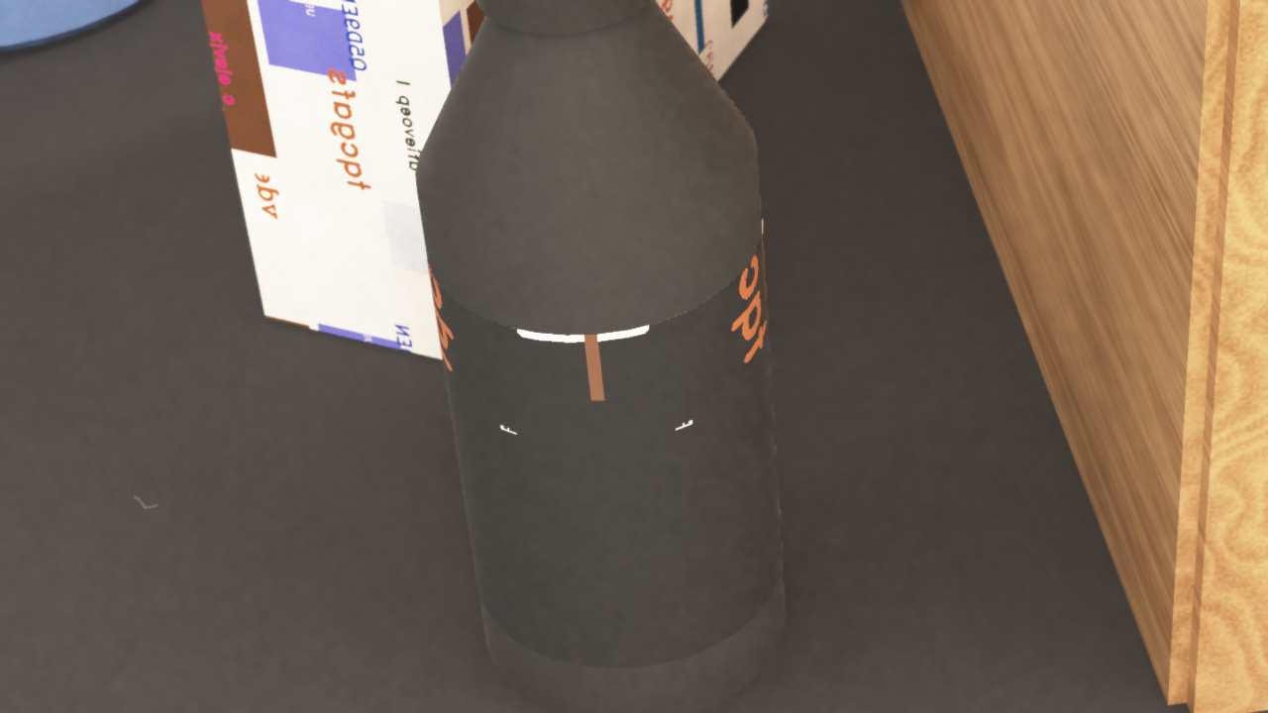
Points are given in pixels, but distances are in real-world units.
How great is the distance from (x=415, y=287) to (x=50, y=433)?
0.09m

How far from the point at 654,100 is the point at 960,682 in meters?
0.14

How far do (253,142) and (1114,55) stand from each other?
0.652ft

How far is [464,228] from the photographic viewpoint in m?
0.45

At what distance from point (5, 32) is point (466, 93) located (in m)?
0.30

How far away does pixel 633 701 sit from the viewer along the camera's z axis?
0.51 meters

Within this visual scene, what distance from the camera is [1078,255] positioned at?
53.1 centimetres

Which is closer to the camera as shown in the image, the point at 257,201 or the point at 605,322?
the point at 605,322

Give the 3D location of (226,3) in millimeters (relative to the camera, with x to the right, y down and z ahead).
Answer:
(-84, -73, 567)

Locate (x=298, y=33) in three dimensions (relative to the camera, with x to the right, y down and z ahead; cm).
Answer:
(-6.9, -6.6, 56.3)

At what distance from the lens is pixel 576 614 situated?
496 mm

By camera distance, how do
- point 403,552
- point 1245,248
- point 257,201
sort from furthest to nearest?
point 257,201, point 403,552, point 1245,248

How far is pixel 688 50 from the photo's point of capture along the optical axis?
0.46 meters

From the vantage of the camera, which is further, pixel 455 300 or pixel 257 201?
pixel 257 201

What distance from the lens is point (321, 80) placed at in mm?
569

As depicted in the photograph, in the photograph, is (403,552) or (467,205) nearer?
(467,205)

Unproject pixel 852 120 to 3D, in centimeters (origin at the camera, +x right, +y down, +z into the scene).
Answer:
(5.3, -5.7, 66.7)

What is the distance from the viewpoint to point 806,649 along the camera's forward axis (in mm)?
524

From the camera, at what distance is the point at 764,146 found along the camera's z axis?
0.66m

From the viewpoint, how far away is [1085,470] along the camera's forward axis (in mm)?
552

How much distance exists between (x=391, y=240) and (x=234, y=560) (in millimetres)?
79

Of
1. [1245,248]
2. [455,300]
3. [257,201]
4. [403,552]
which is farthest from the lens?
[257,201]
